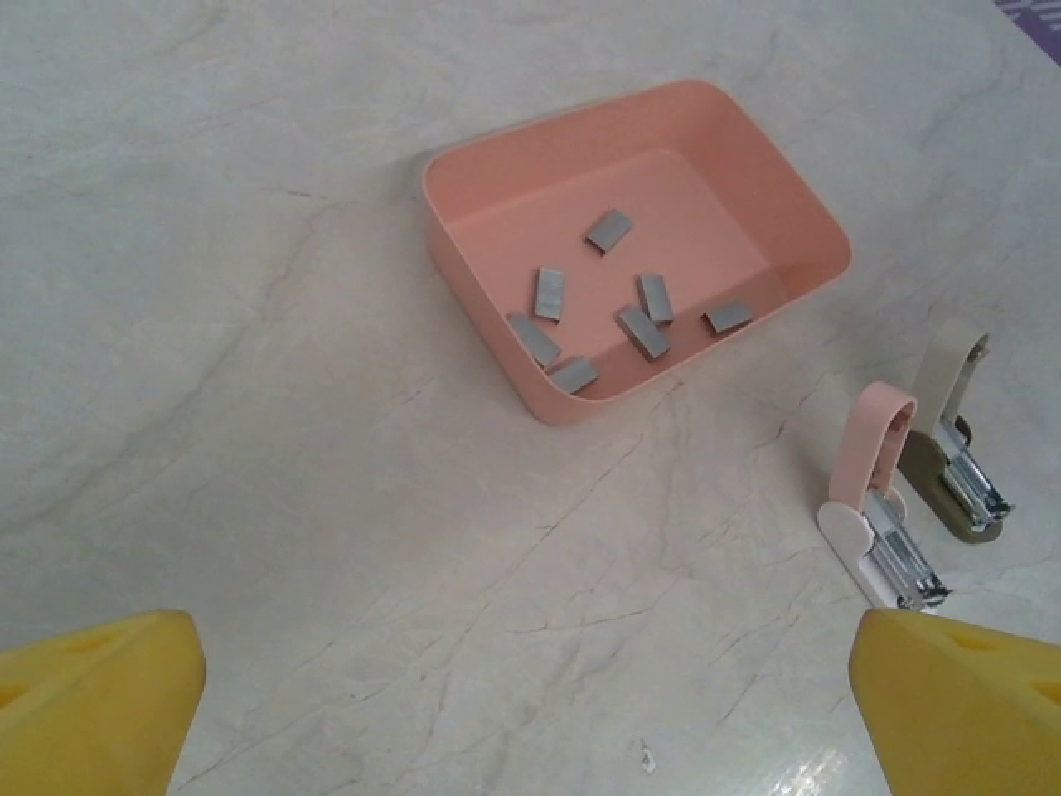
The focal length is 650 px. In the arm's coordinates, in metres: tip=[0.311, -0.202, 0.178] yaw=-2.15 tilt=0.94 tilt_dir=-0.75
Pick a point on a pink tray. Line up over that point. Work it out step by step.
Pink tray: at (726, 219)
Spot straight below the gripper: (420, 694)
Gap right in the picture ≈ 0.151 m
Gap up in the picture ≈ 0.239 m
Picture right, in the arm's axes = (cos(yaw), sin(yaw)) = (cos(-2.15), sin(-2.15)) = (-0.547, -0.837)
Picture up, in the arm's axes = (-sin(yaw), cos(yaw)) = (0.837, -0.547)
Move = gap right × picture right + gap up × picture up = 0.151 × (-0.547, -0.837) + 0.239 × (0.837, -0.547) = (0.117, -0.257) m
New position = tip + move = (0.311, -0.202) + (0.117, -0.257) = (0.428, -0.459) m
Distance to move = √(0.117² + (-0.257)²) = 0.282 m
Lined up before moving (within 0.02 m)? 0.282 ≥ 0.02, so no
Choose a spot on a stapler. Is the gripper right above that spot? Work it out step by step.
Stapler: at (937, 463)
Spot straight below the gripper: (420, 694)
Gap right in the picture ≈ 0.232 m
Gap up in the picture ≈ 0.098 m
Picture right, in the arm's axes = (cos(yaw), sin(yaw)) = (cos(-2.15), sin(-2.15)) = (-0.547, -0.837)
Picture up, in the arm's axes = (-sin(yaw), cos(yaw)) = (0.837, -0.547)
Move = gap right × picture right + gap up × picture up = 0.232 × (-0.547, -0.837) + 0.098 × (0.837, -0.547) = (-0.045, -0.248) m
New position = tip + move = (0.311, -0.202) + (-0.045, -0.248) = (0.266, -0.450) m
Distance to move = √((-0.045)² + (-0.248)²) = 0.252 m
Lined up (within 0.02 m)? 0.252 ≥ 0.02, so no
